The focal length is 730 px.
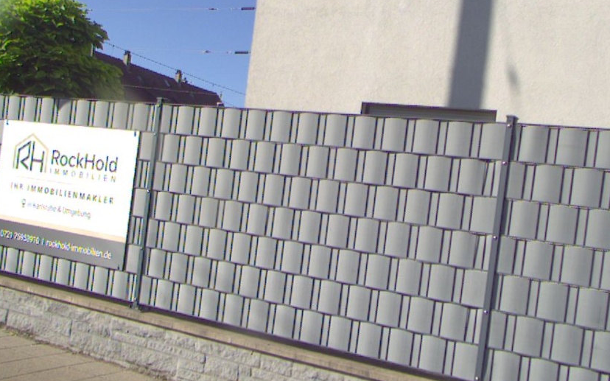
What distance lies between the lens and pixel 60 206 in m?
5.69

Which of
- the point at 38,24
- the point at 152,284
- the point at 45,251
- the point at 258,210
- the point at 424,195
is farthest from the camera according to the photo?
the point at 38,24

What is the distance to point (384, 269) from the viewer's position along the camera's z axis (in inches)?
170

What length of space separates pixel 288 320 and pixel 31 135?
2.78 metres

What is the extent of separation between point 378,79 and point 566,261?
6004mm

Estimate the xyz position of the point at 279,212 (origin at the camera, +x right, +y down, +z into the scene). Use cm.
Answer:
(-17, 14, 469)

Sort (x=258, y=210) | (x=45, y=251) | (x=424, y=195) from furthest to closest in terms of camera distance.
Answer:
(x=45, y=251) → (x=258, y=210) → (x=424, y=195)

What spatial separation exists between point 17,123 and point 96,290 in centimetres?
157

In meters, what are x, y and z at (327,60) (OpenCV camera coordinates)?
(0.30, -1.69, 9.90)

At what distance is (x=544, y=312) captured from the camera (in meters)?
3.85

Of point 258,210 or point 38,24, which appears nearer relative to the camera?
point 258,210

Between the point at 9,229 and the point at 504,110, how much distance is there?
19.0 ft

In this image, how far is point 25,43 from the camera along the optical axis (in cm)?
843

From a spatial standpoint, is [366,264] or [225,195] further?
[225,195]

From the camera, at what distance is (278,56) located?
1027 cm

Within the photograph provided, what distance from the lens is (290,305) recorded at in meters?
4.58

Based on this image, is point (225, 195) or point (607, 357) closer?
point (607, 357)

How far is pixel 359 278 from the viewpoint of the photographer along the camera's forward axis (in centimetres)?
440

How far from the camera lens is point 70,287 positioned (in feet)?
18.2

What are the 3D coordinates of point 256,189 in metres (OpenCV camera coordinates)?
(-0.32, 0.00, 4.81)

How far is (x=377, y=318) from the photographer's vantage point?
4347 mm

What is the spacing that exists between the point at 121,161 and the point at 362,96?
4840mm

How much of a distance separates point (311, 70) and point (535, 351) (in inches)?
263
